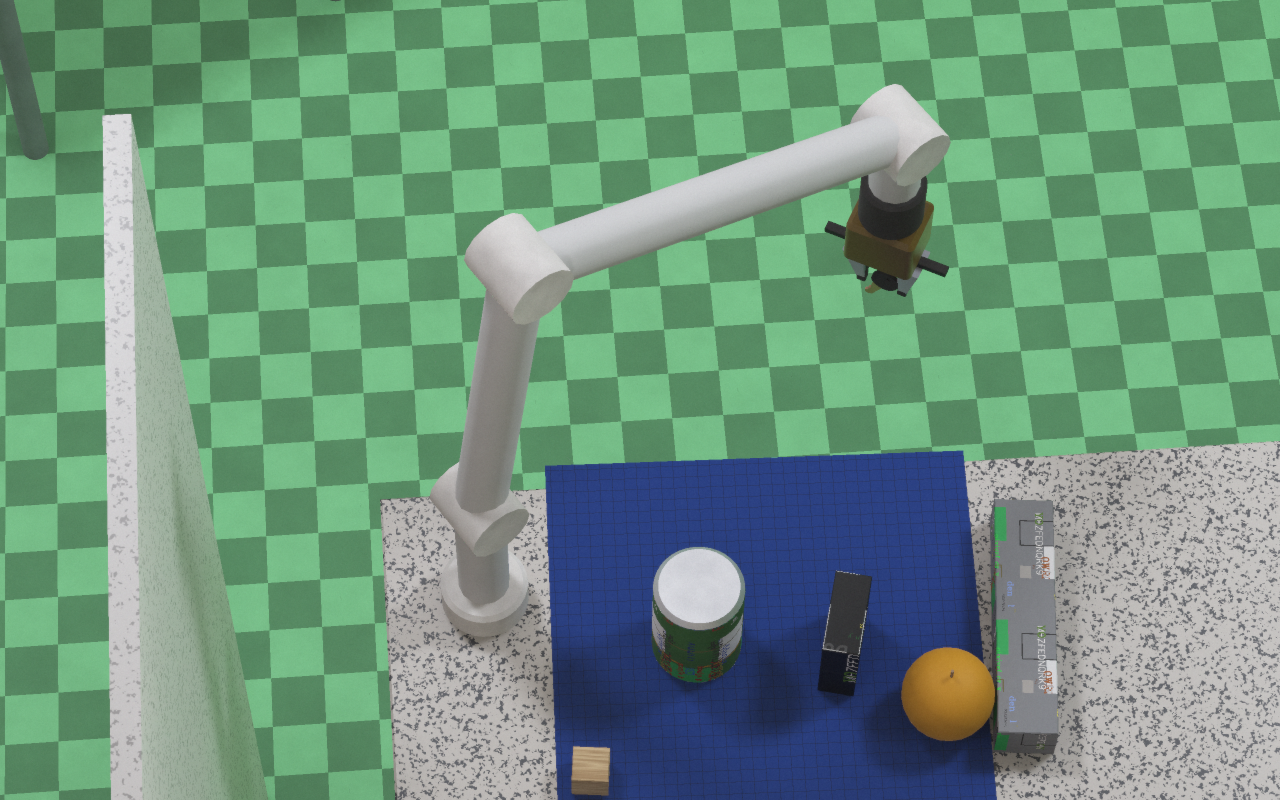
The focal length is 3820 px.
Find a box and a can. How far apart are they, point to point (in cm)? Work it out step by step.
Box: pixel (844, 633), depth ≈ 307.0 cm
Can: pixel (697, 614), depth ≈ 304.6 cm
Offset across the image ≈ 12.0 cm
Depth offset = 307.0 - 304.6 = 2.4 cm
Total distance = √(offset across the image² + depth offset²) = √(12.0² + 2.4²) = 12.2 cm
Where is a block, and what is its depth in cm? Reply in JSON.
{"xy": [590, 770], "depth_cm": 306.8}
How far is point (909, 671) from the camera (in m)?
3.09
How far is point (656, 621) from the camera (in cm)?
308.2
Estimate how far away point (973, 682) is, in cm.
306.7
